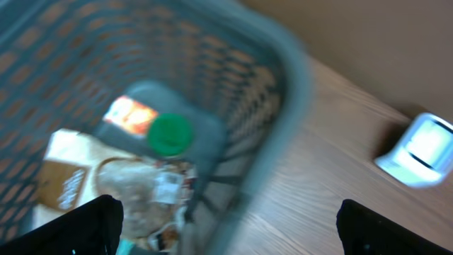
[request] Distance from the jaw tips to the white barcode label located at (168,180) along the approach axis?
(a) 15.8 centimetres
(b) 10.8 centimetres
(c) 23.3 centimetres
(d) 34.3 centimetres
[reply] (c)
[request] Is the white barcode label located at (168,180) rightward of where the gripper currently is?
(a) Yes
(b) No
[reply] (b)
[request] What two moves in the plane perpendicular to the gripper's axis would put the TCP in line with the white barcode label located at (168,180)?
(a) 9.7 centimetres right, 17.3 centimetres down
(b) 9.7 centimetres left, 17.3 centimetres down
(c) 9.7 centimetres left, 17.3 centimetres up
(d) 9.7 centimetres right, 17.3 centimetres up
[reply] (b)
